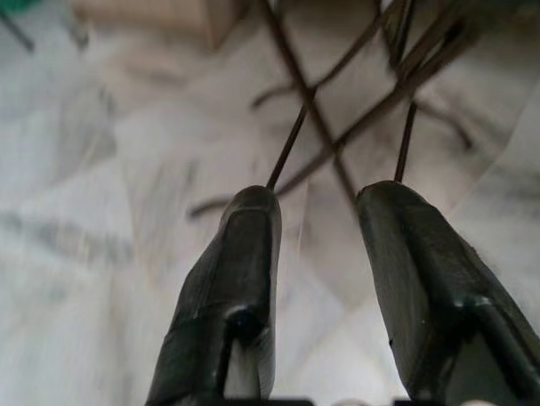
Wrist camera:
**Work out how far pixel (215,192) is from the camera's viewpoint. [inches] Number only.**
35.6

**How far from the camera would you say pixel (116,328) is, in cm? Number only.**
74.7

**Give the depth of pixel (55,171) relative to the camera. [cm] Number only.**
95.4

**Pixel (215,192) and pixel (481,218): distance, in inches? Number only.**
25.7

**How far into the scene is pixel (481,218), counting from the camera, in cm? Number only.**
86.0

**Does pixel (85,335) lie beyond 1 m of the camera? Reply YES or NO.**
NO.

